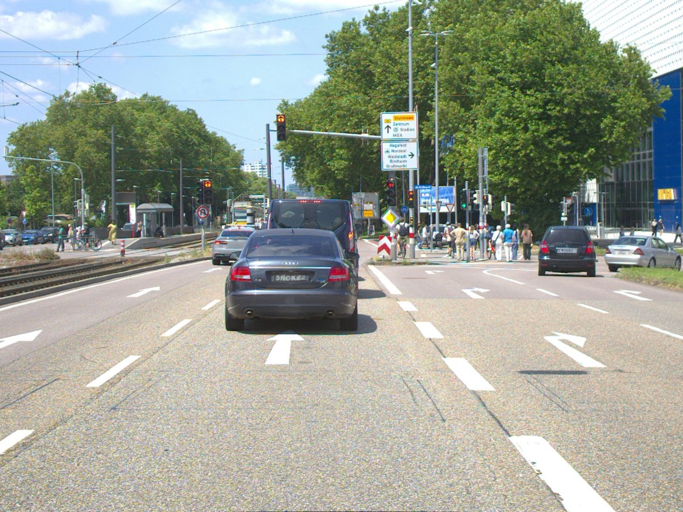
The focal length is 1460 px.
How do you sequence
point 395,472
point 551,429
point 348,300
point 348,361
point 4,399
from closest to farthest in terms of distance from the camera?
point 395,472 → point 551,429 → point 4,399 → point 348,361 → point 348,300

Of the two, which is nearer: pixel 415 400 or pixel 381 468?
pixel 381 468

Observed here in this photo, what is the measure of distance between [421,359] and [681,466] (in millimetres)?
7310

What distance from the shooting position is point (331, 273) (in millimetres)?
19556

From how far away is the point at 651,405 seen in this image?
1248 centimetres

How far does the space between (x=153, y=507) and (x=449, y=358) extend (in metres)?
9.02

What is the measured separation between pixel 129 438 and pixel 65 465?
4.11ft

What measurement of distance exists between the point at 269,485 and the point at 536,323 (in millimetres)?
14295

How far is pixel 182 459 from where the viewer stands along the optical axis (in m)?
9.46

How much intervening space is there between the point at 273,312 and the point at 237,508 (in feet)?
38.5

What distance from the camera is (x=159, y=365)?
1540cm

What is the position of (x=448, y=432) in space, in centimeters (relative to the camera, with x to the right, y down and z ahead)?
(78, 128, 1069)

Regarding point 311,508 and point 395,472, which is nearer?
point 311,508

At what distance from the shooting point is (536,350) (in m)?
17.6

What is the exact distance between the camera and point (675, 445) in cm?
1011

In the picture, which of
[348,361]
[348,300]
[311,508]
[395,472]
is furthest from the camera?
[348,300]

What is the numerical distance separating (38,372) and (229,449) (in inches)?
214

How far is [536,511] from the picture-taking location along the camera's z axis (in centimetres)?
773

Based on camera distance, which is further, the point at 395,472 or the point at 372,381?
the point at 372,381

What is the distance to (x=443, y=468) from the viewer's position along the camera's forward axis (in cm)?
906

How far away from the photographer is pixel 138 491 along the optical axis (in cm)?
824

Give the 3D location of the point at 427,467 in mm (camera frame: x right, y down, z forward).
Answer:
(538, 1310, 9104)

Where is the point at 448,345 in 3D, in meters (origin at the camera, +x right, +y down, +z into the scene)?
(1.34, 1.11, 18.23)
